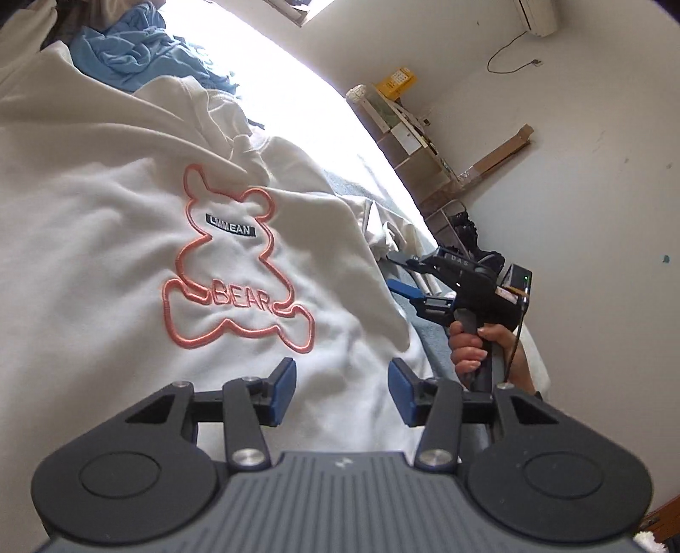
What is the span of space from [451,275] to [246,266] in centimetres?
23.0

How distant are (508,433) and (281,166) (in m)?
0.348

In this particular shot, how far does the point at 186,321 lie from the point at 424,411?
5.62 inches

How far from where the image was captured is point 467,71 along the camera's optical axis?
6.727ft

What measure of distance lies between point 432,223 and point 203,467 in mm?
2050

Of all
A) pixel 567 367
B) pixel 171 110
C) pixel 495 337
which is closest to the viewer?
pixel 171 110

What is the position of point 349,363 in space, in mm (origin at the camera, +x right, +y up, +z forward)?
(6, -61, 266)

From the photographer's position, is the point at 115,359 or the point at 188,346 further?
the point at 188,346

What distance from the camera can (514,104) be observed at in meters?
1.811

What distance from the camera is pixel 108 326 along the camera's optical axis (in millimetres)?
127

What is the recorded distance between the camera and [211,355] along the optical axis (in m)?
0.174

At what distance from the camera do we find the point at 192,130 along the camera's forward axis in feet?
0.765

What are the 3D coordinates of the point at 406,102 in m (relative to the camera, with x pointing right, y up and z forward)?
(0.511, 1.502, 2.176)

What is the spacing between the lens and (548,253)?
1.577 metres

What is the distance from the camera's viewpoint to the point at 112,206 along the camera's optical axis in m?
0.150

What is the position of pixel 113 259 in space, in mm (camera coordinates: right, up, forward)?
(-126, 17, 142)

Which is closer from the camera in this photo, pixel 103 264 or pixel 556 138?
pixel 103 264

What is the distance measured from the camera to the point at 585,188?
146.1cm

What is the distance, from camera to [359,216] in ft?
1.438

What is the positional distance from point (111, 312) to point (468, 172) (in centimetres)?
218.4

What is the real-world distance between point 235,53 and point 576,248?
73.94 inches

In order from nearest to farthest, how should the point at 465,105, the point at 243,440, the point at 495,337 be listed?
1. the point at 243,440
2. the point at 495,337
3. the point at 465,105

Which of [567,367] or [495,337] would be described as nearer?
[495,337]
